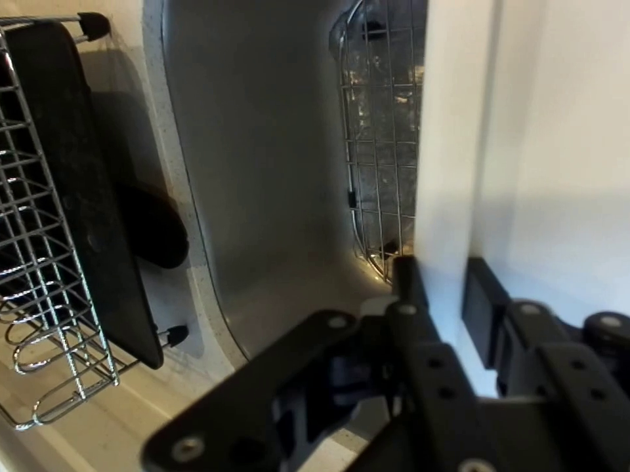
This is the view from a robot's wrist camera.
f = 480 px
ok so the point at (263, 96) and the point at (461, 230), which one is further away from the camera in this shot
Farther: the point at (263, 96)
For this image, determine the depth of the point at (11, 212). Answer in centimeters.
Somewhere near 42.1 cm.
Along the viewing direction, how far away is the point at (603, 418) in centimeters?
Close to 7.7 cm.
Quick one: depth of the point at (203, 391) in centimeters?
It's roughly 56.7 cm from the lens.
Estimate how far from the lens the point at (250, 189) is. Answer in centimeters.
The depth is 51.8 cm.
